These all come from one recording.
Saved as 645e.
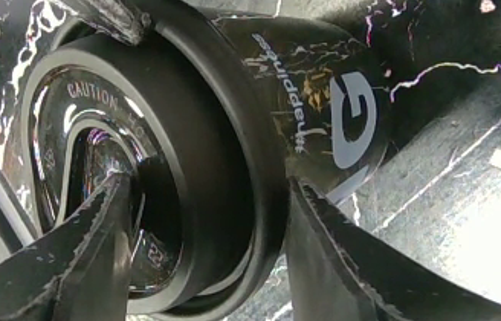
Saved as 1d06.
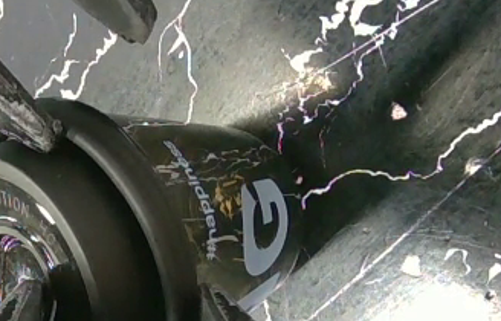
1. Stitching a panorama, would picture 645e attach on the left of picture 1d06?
Yes
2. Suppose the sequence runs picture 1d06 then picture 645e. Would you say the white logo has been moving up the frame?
Yes
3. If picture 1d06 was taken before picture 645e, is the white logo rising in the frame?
Yes
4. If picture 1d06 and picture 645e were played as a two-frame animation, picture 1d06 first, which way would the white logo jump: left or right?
Right
